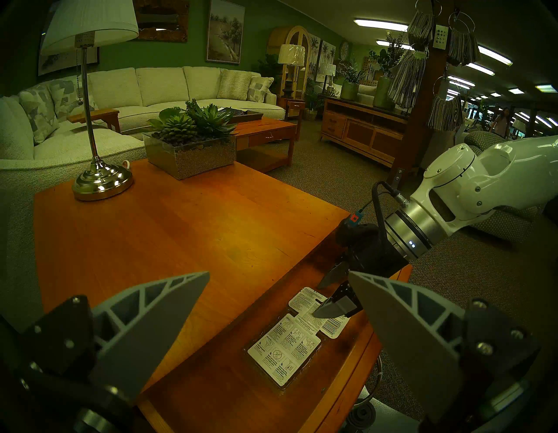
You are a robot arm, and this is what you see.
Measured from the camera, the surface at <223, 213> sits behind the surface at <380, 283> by 13.9 in.
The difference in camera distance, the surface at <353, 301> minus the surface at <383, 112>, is -79.5 in.
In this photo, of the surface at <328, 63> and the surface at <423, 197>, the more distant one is the surface at <328, 63>.
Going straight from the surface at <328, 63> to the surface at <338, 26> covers 36.7 in.
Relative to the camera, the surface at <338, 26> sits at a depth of 164.0 in.
